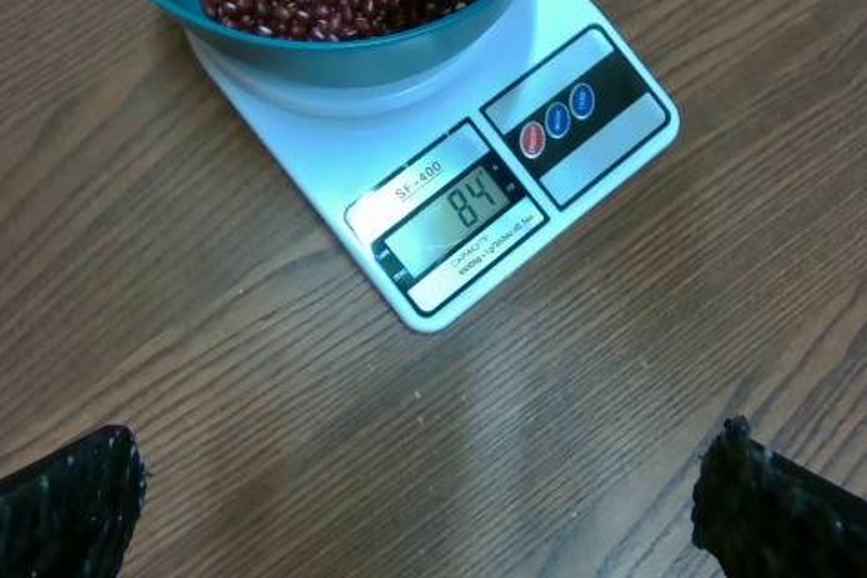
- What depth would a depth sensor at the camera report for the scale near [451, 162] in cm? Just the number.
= 24.7
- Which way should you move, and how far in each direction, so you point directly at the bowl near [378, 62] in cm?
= 1.6 to the left, then 4.4 up
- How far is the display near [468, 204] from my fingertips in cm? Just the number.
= 16.1
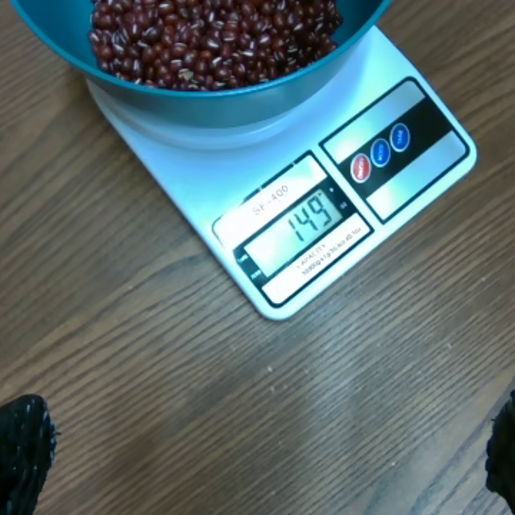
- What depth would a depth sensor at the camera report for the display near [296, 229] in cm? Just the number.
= 24.4
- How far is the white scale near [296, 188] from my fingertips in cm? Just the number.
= 16.8
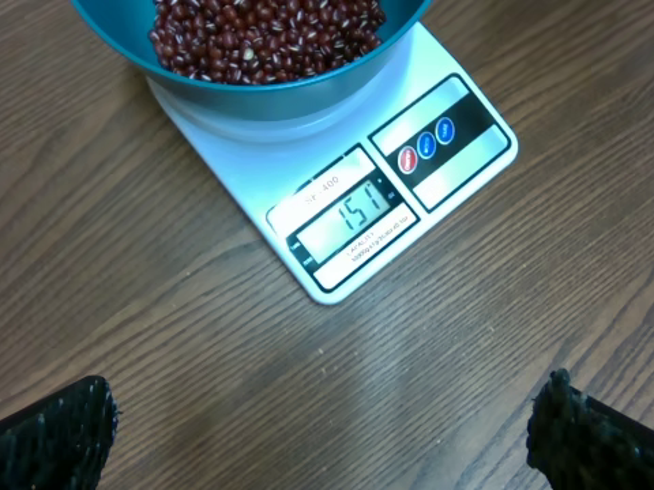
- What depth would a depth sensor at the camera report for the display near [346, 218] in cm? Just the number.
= 24.4
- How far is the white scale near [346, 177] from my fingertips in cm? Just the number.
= 16.8
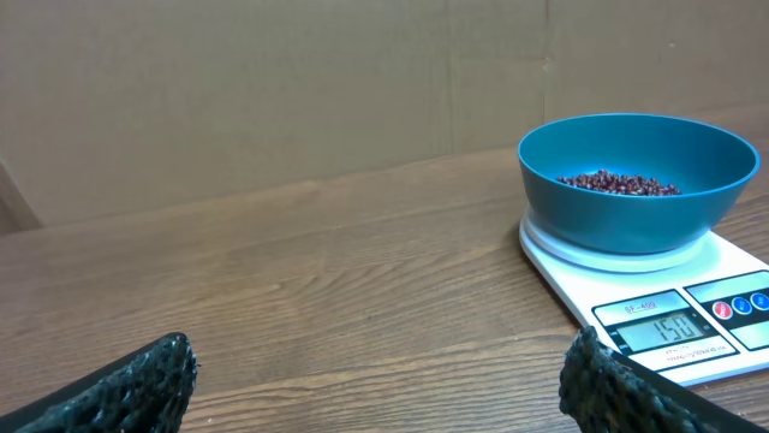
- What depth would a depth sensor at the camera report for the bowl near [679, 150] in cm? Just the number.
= 35.0
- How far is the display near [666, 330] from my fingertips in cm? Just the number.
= 25.7
